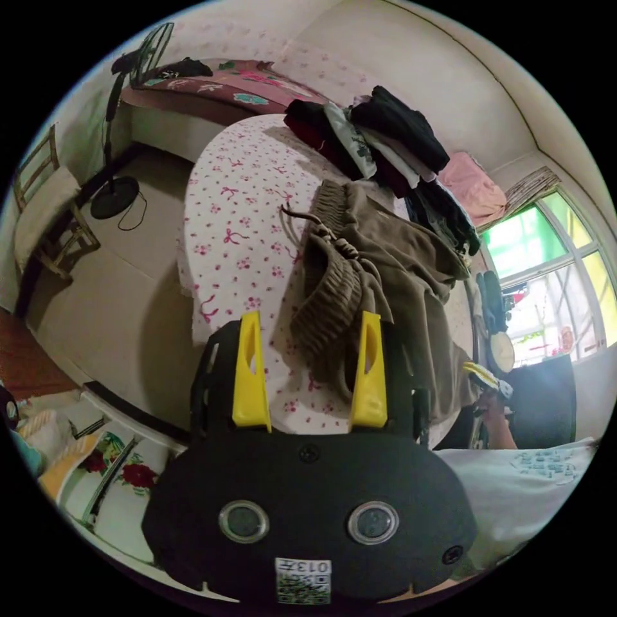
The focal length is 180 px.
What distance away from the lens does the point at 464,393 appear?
0.501m

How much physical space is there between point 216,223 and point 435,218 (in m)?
0.750

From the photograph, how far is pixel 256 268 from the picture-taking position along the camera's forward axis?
0.735 ft

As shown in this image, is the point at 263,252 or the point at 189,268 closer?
the point at 189,268

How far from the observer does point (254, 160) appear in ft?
0.881

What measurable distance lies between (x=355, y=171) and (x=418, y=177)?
21.9 cm

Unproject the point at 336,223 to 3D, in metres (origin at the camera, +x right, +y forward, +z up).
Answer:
(0.045, 0.297, 0.159)

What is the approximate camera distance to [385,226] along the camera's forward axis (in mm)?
368

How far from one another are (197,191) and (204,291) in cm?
16.4

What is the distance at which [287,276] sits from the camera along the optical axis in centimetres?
24.5

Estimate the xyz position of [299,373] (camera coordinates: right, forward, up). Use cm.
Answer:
(-1.5, 21.9, -7.5)

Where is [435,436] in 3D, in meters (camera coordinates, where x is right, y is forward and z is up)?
(0.350, 0.365, -0.347)

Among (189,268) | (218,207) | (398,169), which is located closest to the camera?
(189,268)

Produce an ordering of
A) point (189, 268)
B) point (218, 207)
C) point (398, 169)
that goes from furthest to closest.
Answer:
point (398, 169), point (218, 207), point (189, 268)

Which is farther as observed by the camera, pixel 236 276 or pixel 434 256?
pixel 434 256

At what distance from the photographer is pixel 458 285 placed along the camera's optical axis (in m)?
0.768

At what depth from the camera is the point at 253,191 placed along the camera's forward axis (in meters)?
0.250

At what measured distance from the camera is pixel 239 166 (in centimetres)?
24.7

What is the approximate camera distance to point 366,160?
362 mm

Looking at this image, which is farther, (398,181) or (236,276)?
(398,181)

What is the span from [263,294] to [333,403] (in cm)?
17.6

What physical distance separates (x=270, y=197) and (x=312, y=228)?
90 millimetres

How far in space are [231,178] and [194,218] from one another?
0.354 ft
